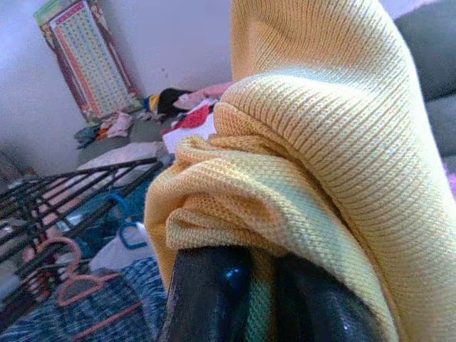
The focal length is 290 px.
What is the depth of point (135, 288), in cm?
49.0
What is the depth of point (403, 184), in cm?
6.4
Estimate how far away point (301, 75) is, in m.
0.075
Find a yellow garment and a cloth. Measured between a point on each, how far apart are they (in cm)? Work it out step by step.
Yellow garment: at (320, 169), depth ≈ 6.4 cm
Cloth: at (51, 322), depth ≈ 50.4 cm
Difference in the image plane ≈ 42.8 cm
Depth difference = 50.4 − 6.4 = 44.0 cm
Straight-line distance = √(difference in the image plane² + depth difference²) = √(42.8² + 44.0²) = 61.4 cm
